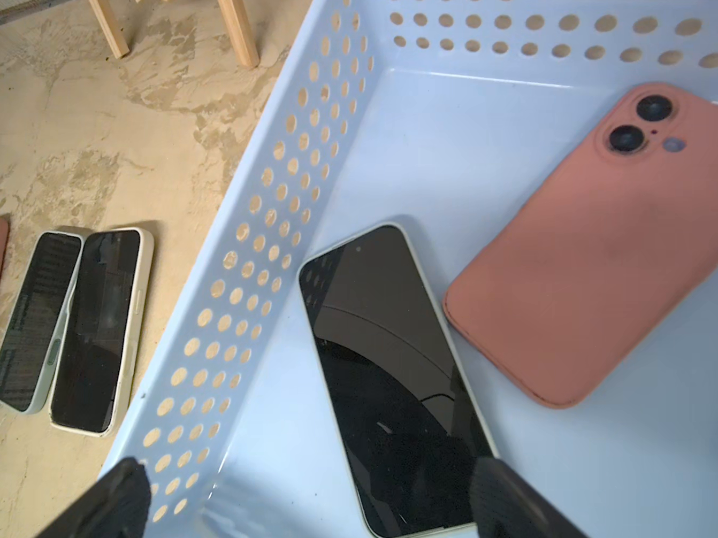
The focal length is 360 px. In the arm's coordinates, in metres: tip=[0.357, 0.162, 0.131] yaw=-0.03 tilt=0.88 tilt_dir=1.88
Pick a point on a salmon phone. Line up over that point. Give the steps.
Salmon phone: at (624, 248)
Where the gripper would land: (387, 452)
Offset right in the image ≈ 0.117 m
Offset up in the image ≈ 0.087 m
Image right, in the arm's axes = (cos(yaw), sin(yaw)) = (cos(-0.03), sin(-0.03)) = (1.000, -0.030)
Image up, in the arm's axes = (-sin(yaw), cos(yaw)) = (0.030, 1.000)
Move = offset right * image right + offset up * image up = 0.117 * (1.000, -0.030) + 0.087 * (0.030, 1.000) = (0.120, 0.083) m
Goal = tip + move = (0.357, 0.162) + (0.120, 0.083) = (0.477, 0.245) m
Distance to move = sqrt(0.120^2 + 0.083^2) = 0.146 m
Already lined up (within 0.02 m)? 0.146 >= 0.02, so no
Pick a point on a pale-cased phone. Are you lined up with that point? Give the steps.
Pale-cased phone: at (396, 382)
Where the gripper would land: (387, 452)
Offset right in the image ≈ 0.007 m
Offset up in the image ≈ 0.033 m
Image right, in the arm's axes = (cos(yaw), sin(yaw)) = (cos(-0.03), sin(-0.03)) = (1.000, -0.030)
Image up, in the arm's axes = (-sin(yaw), cos(yaw)) = (0.030, 1.000)
Move = offset right * image right + offset up * image up = 0.007 * (1.000, -0.030) + 0.033 * (0.030, 1.000) = (0.008, 0.033) m
Goal = tip + move = (0.357, 0.162) + (0.008, 0.033) = (0.365, 0.195) m
Distance to move = sqrt(0.008^2 + 0.033^2) = 0.034 m
Lined up (within 0.02 m)? 0.034 >= 0.02, so no
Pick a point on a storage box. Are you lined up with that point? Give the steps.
Storage box: at (273, 208)
Where the gripper would land: (387, 452)
Offset right in the image ≈ -0.047 m
Offset up in the image ≈ 0.117 m
Image right, in the arm's axes = (cos(yaw), sin(yaw)) = (cos(-0.03), sin(-0.03)) = (1.000, -0.030)
Image up, in the arm's axes = (-sin(yaw), cos(yaw)) = (0.030, 1.000)
Move = offset right * image right + offset up * image up = -0.047 * (1.000, -0.030) + 0.117 * (0.030, 1.000) = (-0.043, 0.118) m
Goal = tip + move = (0.357, 0.162) + (-0.043, 0.118) = (0.314, 0.280) m
Distance to move = sqrt((-0.043)^2 + 0.118^2) = 0.126 m
Lined up (within 0.02 m)? 0.126 >= 0.02, so no
